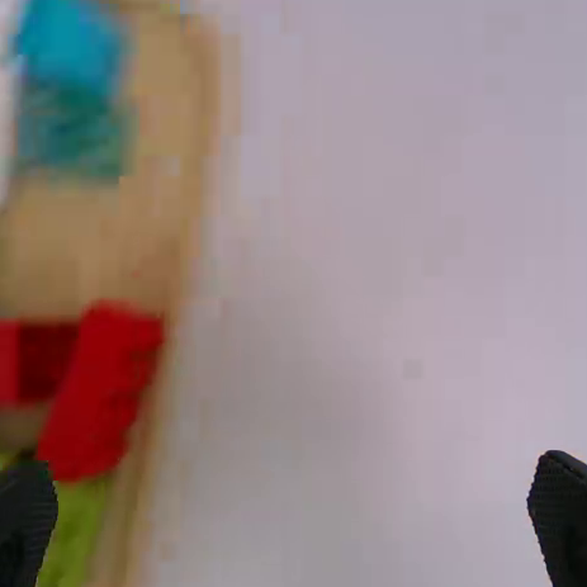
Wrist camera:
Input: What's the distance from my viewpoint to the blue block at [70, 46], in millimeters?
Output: 198 mm, roughly.
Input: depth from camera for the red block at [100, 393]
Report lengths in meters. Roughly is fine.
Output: That's 0.18 m.
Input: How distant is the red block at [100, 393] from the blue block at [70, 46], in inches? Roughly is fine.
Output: That's roughly 5 in.
